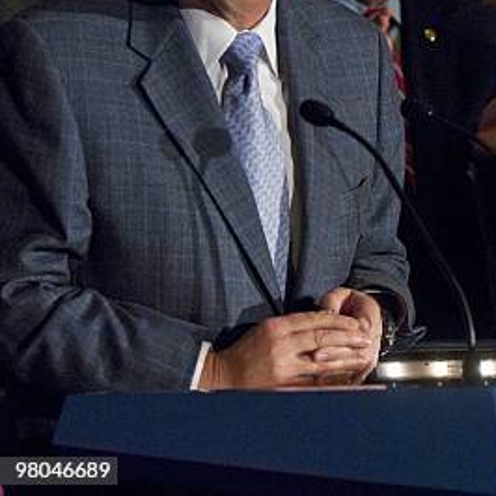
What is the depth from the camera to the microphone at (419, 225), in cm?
425.2
